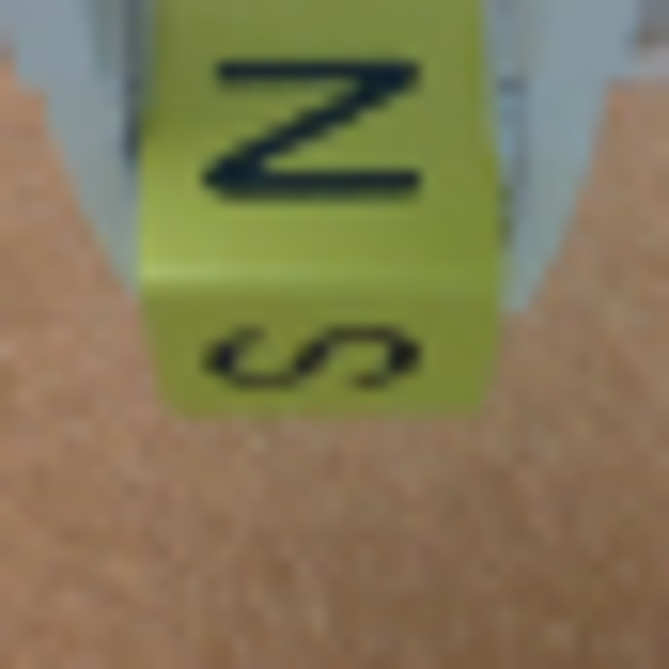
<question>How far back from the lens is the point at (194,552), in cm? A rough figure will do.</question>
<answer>44 centimetres</answer>
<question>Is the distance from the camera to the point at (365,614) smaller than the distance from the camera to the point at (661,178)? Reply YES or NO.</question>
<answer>YES</answer>
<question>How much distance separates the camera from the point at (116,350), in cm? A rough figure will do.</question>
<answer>47 centimetres</answer>
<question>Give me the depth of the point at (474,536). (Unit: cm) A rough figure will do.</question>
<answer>45 centimetres</answer>
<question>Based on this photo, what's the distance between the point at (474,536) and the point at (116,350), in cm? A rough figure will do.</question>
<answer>11 centimetres</answer>
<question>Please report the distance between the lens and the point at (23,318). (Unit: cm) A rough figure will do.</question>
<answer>47 centimetres</answer>
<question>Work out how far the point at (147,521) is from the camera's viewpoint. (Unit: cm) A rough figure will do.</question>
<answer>44 centimetres</answer>
